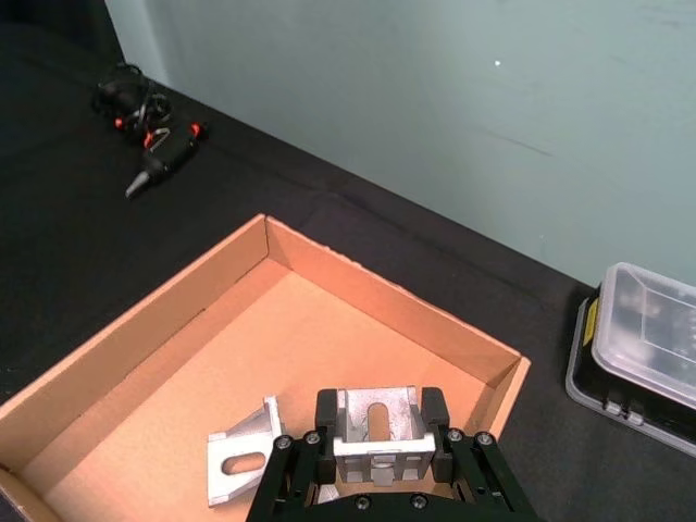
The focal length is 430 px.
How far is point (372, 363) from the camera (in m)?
0.276
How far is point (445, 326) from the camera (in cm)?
26.6
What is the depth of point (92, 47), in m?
0.802
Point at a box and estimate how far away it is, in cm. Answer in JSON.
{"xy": [632, 369], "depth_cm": 23.6}
